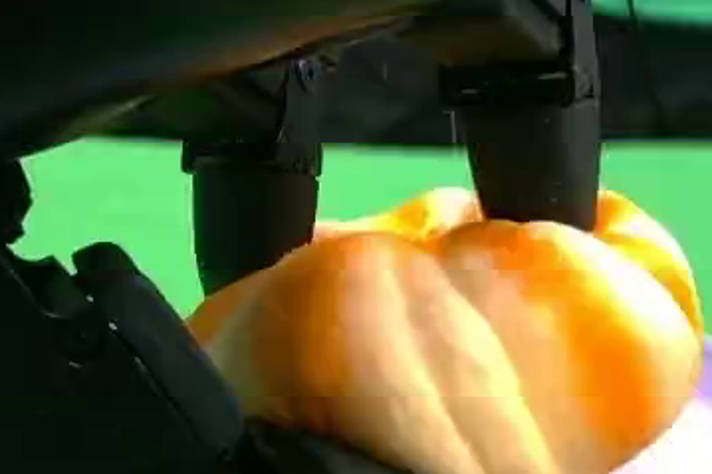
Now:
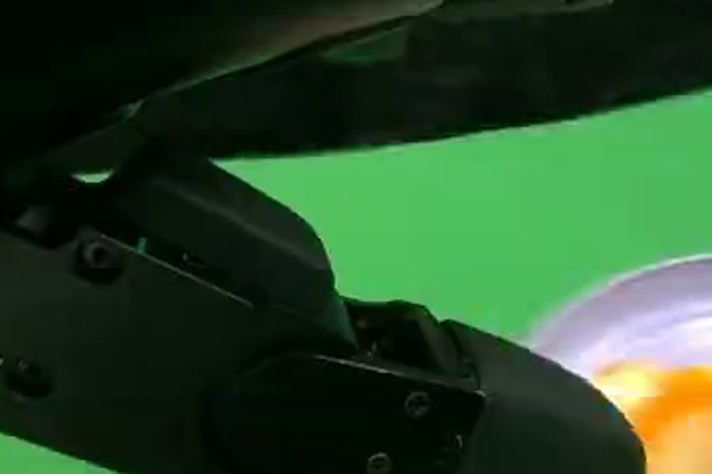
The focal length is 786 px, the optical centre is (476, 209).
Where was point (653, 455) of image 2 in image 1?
out of view
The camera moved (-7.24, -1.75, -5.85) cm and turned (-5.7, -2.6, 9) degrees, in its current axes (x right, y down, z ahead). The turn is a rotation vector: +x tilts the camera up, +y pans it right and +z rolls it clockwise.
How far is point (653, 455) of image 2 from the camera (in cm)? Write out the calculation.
In image 1: out of view, so can't triangulate
Depth by eye: about 21.2 cm
